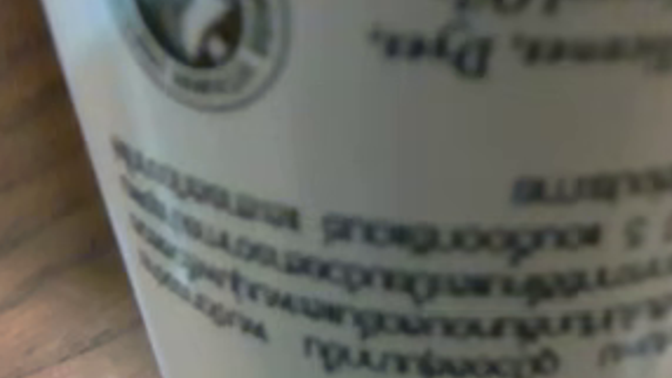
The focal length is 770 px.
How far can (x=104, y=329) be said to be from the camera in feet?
0.310

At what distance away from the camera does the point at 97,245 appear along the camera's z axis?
0.090 meters

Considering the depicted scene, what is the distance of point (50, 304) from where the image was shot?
3.70 inches

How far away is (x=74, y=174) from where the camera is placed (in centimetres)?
8.7

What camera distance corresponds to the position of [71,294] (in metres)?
0.093
